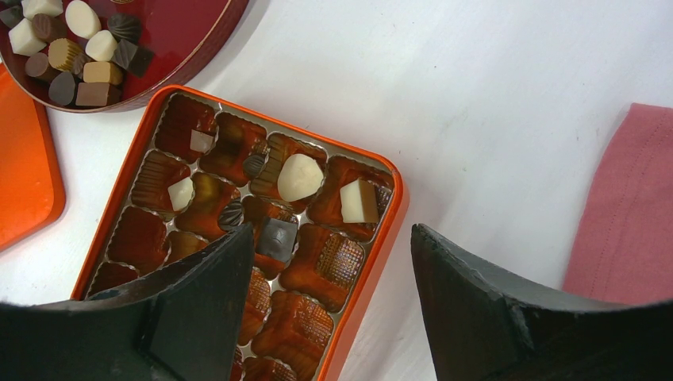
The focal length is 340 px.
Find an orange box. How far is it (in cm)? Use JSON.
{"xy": [347, 162], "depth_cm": 20.7}
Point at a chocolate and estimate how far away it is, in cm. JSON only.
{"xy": [132, 57], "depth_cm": 29.4}
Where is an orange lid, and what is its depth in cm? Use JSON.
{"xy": [31, 182], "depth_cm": 33.2}
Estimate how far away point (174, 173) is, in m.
0.255
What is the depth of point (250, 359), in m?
0.224
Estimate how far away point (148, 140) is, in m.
0.240
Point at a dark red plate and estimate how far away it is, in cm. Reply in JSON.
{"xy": [188, 27], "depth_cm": 30.0}
